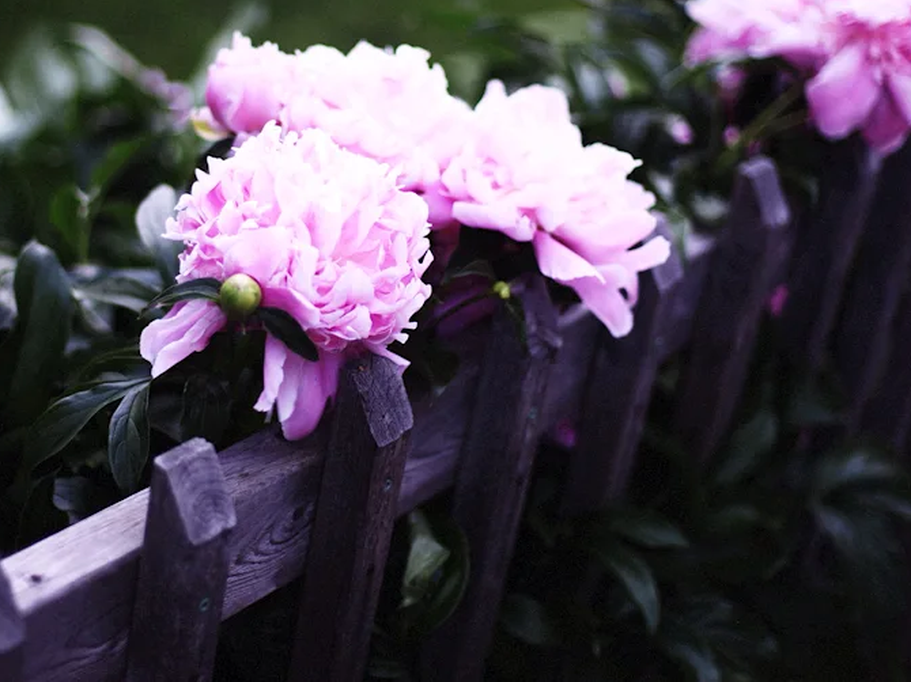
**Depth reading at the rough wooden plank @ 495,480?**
104.8 cm

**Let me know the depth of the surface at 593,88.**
134.8 cm

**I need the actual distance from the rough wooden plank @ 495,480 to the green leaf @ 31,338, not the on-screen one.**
27.4 cm

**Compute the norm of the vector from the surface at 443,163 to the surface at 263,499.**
20.3 cm

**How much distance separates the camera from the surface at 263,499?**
90.0 cm

